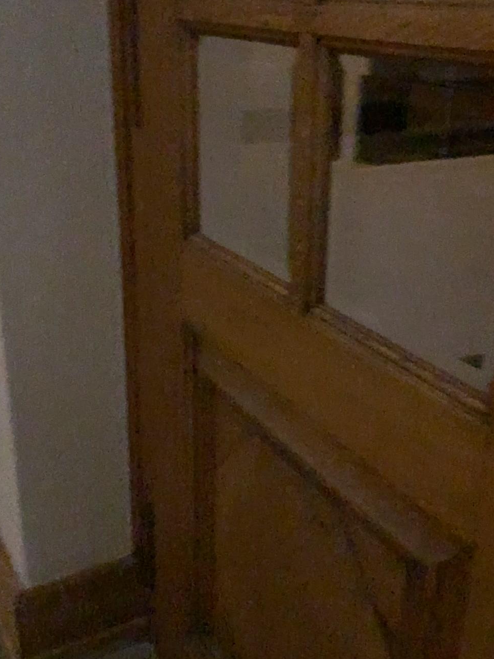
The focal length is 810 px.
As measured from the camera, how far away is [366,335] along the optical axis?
981mm

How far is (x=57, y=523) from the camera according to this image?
1.79m

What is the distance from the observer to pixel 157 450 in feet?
5.43

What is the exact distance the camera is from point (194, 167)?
142cm

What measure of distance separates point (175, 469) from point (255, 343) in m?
0.50

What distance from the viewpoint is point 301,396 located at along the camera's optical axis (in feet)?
3.59

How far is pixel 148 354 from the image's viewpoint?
161 centimetres

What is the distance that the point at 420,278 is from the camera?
2740 millimetres

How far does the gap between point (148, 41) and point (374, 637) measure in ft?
3.20

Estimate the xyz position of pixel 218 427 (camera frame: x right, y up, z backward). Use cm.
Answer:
(-5, -17, -138)

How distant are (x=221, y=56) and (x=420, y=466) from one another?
1033 millimetres

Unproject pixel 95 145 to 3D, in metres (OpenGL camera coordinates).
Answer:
(-0.29, 0.35, -1.54)

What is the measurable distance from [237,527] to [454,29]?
92 cm

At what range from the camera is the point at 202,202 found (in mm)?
1723

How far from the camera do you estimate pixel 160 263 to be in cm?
148

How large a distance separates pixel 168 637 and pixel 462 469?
1162 mm

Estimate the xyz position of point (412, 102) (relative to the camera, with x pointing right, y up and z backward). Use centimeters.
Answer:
(52, 72, -252)

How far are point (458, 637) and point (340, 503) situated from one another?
0.78 ft
